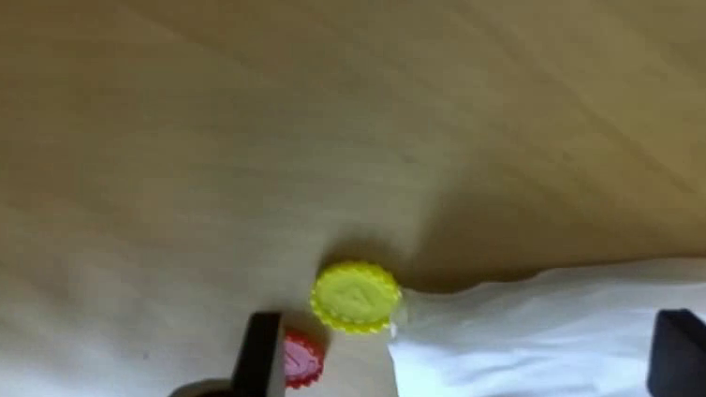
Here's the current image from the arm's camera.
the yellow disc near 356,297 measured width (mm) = 32
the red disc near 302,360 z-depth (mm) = 276
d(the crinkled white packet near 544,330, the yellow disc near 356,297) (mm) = 68
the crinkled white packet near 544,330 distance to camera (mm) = 244
